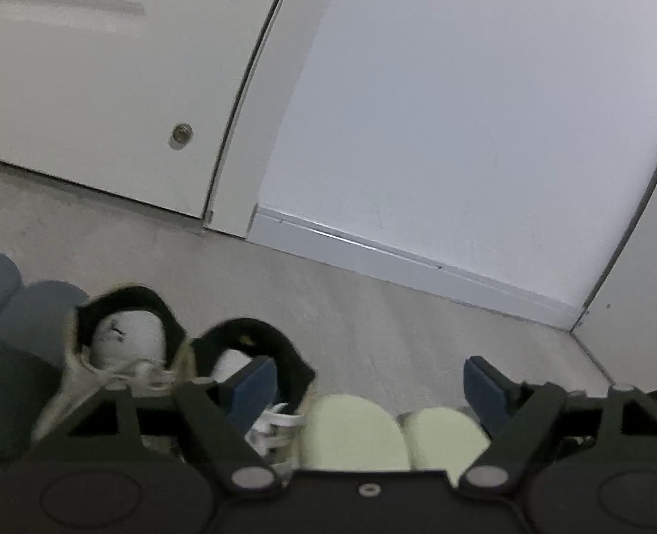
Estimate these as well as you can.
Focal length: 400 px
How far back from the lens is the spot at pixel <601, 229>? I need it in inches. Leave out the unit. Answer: 26.9
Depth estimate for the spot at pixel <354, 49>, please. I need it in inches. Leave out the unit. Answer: 20.9
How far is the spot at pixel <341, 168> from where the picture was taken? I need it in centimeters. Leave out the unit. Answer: 61.2
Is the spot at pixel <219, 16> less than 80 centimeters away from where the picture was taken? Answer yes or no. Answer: yes
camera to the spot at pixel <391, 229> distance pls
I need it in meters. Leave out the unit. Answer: 0.662
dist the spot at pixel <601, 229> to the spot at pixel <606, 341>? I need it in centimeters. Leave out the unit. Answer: 24.1
